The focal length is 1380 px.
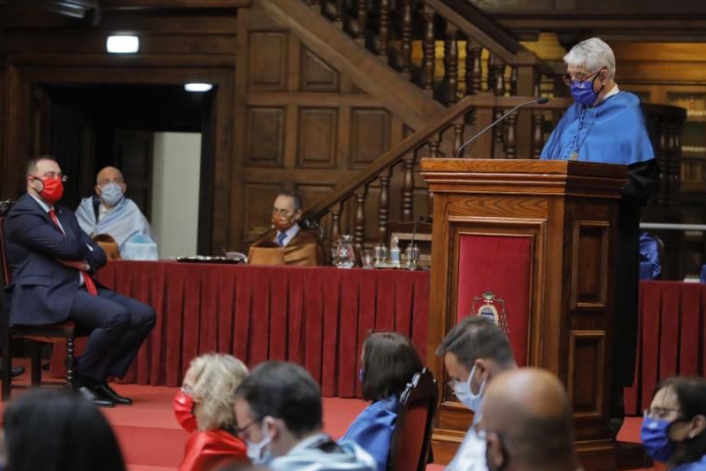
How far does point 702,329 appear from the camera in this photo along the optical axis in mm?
7370

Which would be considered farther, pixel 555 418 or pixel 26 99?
pixel 26 99

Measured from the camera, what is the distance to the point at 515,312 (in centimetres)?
503

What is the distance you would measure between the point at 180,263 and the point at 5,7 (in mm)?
4415

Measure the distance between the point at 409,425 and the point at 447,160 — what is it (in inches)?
53.7

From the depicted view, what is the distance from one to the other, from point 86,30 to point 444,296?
6.85 m

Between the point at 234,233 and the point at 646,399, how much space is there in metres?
4.22

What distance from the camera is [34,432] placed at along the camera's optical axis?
6.86 ft

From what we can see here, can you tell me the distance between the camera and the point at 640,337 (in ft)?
24.4

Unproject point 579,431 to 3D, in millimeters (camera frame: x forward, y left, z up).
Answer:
(5062, -827, -717)

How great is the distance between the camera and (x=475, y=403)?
3.59 meters

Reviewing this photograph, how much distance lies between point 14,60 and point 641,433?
8.96 m

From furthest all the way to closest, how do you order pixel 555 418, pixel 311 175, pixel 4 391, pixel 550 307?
1. pixel 311 175
2. pixel 4 391
3. pixel 550 307
4. pixel 555 418

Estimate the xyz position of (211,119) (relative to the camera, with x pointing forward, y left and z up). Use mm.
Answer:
(11230, 1156, 946)

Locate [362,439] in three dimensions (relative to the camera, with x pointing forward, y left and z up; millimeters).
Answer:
(4051, -27, -599)

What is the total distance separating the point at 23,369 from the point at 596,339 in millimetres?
4169

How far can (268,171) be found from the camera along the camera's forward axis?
10.7 metres

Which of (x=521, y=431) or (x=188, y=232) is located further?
(x=188, y=232)

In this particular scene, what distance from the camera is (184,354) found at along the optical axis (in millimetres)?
7952

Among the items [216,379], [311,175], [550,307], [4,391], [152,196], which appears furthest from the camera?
[152,196]

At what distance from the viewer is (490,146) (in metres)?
9.55

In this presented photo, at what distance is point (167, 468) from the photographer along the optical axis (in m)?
5.66
